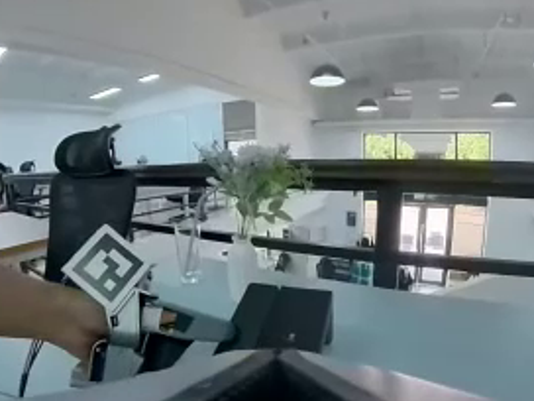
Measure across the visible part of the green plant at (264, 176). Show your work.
Real size: about 15.5 cm
Endpoints: (224, 191), (298, 165)
Apparent size = sqrt((298 - 224)^2 + (191 - 165)^2) = 78 px
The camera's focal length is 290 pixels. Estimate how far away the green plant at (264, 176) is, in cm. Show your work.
Depth = focal length * real size / apparent size = 290 * 15.5 / 78 = 57.6 cm
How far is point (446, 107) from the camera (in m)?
6.008
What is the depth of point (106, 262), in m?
0.266
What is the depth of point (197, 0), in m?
3.819
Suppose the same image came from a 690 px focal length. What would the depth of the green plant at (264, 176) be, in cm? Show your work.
Depth = focal length * real size / apparent size = 690 * 15.5 / 78 = 137.1 cm
